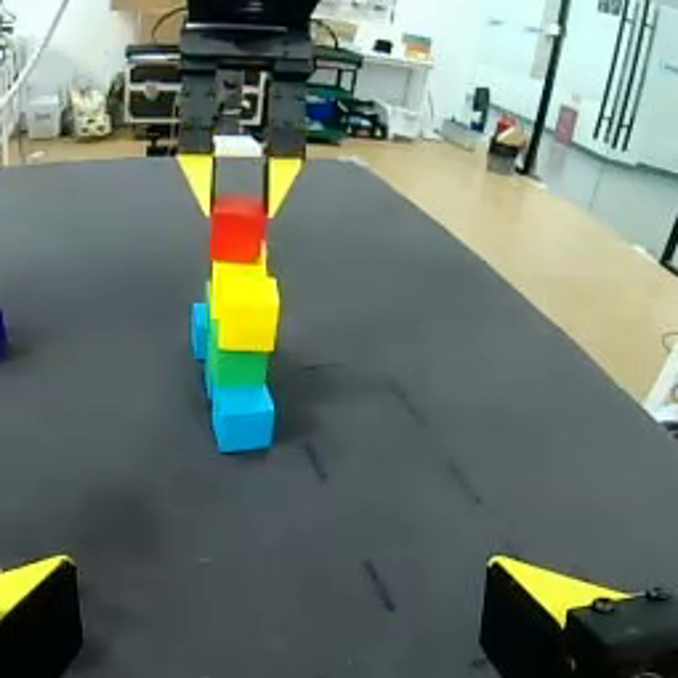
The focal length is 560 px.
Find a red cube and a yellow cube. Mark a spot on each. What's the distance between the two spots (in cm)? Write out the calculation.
Red cube: at (240, 216), depth: about 30.3 cm
Yellow cube: at (245, 296), depth: about 29.1 cm
Gap in the image plane: about 4.7 cm
Depth gap = 30.3 - 29.1 = 1.2 cm
Total distance = sqrt(gap in the image plane^2 + depth gap^2) = sqrt(4.7^2 + 1.2^2) = 4.9 cm
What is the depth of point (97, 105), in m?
3.519
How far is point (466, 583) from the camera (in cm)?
26.3
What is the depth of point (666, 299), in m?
2.604
